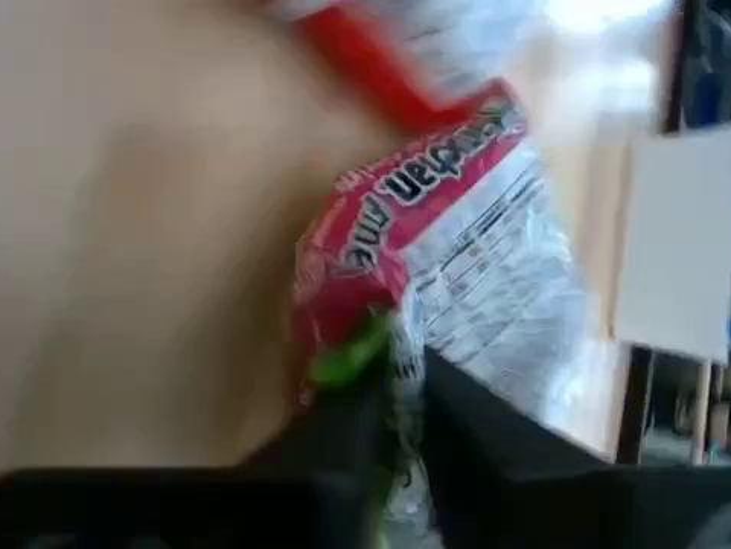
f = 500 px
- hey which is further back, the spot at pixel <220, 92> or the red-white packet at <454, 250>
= red-white packet at <454, 250>
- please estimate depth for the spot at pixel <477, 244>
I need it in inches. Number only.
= 5.2
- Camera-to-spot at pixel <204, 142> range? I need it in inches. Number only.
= 3.9
